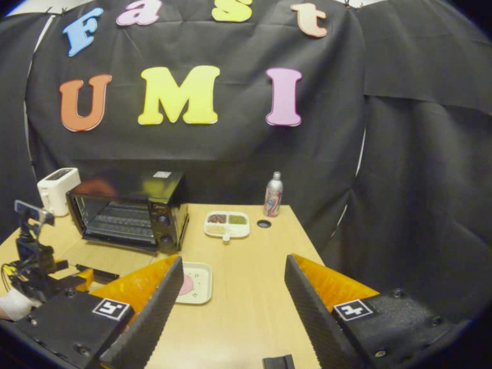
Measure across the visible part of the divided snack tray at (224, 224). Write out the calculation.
True span: about 15.5 cm
Edges: (204, 226), (249, 226)
Apparent span = 249 - 204 = 45 px
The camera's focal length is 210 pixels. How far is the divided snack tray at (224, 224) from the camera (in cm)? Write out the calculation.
Distance from the camera = focal length * true span / apparent span = 210 * 15.5 / 45 = 72.3 cm
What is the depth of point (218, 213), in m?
0.760
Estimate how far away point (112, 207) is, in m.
0.633
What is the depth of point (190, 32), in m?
0.707
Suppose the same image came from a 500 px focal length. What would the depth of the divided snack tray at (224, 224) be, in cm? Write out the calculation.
Distance from the camera = focal length * true span / apparent span = 500 * 15.5 / 45 = 172.2 cm
